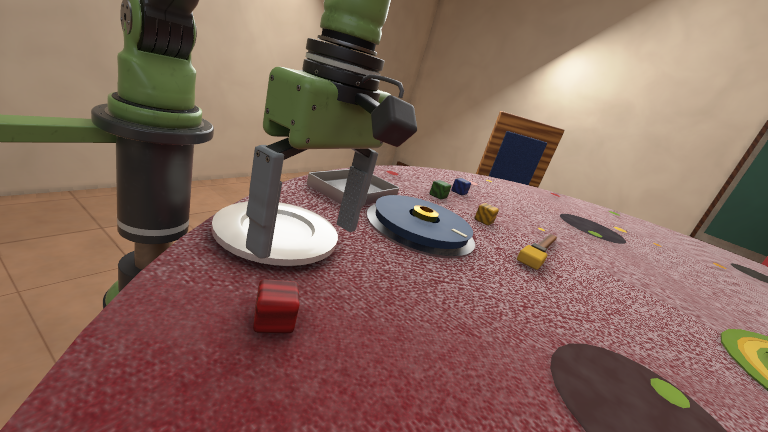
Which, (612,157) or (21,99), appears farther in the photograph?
(612,157)

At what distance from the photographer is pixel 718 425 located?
0.506 m

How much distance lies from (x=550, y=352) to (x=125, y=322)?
0.588 m

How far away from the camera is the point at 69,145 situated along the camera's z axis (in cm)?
195.4

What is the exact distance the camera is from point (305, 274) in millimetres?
573

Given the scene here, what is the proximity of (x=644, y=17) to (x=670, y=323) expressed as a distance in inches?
130.51

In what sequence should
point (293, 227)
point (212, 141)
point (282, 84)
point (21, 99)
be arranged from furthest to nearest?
1. point (212, 141)
2. point (21, 99)
3. point (293, 227)
4. point (282, 84)

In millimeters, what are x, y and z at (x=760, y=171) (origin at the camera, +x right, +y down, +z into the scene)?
(2890, -342, 2705)

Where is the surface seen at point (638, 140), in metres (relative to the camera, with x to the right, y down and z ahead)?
(2.264, -0.672, 3.136)

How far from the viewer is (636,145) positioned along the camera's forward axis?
3150 mm

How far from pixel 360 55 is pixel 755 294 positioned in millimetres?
1552

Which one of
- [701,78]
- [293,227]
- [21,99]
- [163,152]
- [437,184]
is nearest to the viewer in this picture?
[163,152]

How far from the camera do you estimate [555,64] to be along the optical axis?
11.199ft

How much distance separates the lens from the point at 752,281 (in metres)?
1.277

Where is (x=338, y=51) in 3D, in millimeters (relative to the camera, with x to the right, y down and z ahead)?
(-33, -121, 258)

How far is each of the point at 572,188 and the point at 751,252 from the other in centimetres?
139.1

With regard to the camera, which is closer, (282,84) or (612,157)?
(282,84)

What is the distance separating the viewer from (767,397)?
61.2 cm

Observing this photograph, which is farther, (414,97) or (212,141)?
(414,97)

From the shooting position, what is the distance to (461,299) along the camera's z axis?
0.633m

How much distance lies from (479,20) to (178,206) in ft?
13.120

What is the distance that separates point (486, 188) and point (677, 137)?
260.3cm

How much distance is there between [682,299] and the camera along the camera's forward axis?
36.49 inches
